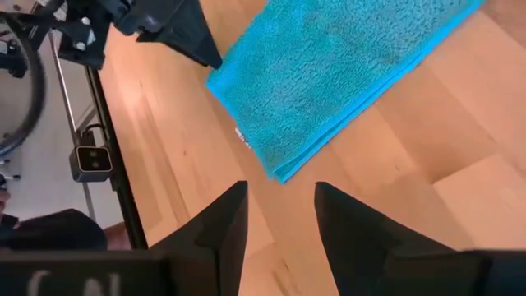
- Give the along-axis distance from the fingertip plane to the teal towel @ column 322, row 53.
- 0.16 meters.
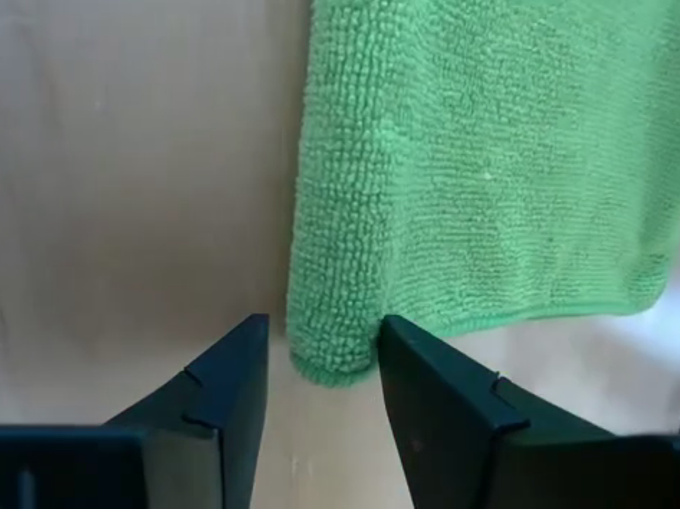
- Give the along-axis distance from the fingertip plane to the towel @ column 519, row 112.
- 0.04 meters.
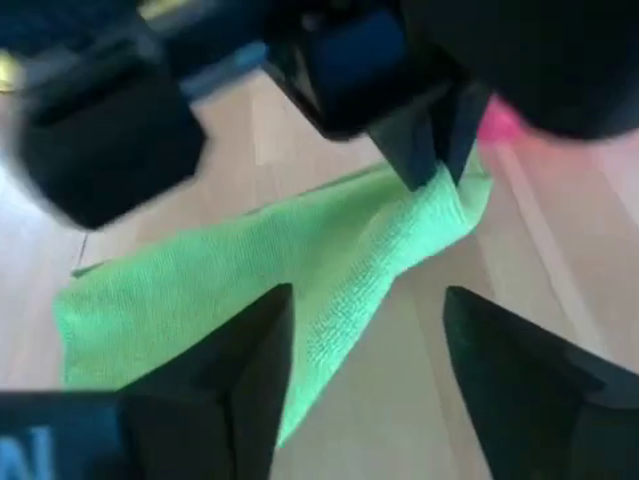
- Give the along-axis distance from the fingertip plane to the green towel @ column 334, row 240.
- 0.18 meters.
